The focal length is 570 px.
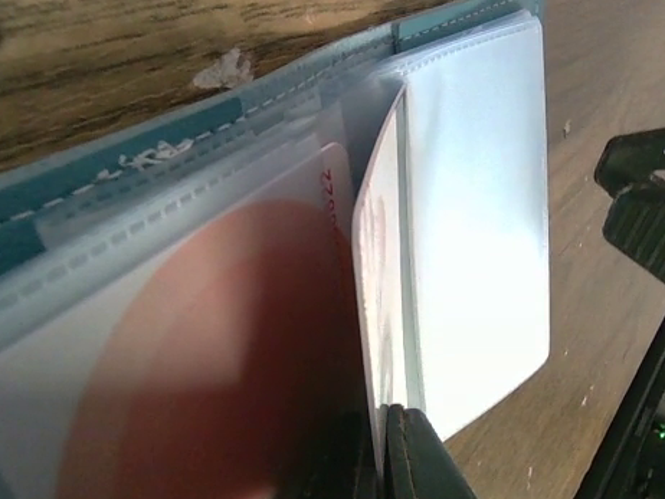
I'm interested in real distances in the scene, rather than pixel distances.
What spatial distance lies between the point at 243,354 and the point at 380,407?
0.074ft

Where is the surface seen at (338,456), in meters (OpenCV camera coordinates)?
(0.001, 0.027, 0.075)

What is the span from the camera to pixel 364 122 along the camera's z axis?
0.099 metres

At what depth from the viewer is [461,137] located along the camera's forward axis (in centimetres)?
11.4

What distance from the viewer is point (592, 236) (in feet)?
0.762

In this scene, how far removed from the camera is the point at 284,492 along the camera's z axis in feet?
0.327

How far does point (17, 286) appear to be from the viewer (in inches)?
2.43

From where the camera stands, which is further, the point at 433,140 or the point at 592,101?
the point at 592,101

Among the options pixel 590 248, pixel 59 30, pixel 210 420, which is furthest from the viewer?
pixel 590 248

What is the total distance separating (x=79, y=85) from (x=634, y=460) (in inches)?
17.39

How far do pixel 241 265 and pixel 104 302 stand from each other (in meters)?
0.021

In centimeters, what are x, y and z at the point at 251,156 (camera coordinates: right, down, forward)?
(-1.2, -1.3, 8.2)

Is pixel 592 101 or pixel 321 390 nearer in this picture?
pixel 321 390

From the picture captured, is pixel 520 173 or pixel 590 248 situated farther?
pixel 590 248

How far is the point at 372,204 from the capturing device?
0.090 metres

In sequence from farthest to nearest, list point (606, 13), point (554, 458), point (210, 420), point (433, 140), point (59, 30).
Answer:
point (554, 458) → point (606, 13) → point (433, 140) → point (210, 420) → point (59, 30)

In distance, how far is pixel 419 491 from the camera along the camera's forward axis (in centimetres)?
6.5

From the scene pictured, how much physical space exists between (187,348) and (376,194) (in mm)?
37

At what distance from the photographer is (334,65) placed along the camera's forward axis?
0.093m

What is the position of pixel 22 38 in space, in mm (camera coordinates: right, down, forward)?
(-32, -22, 60)

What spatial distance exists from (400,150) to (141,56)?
0.049 metres

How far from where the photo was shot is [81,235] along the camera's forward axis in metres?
0.066
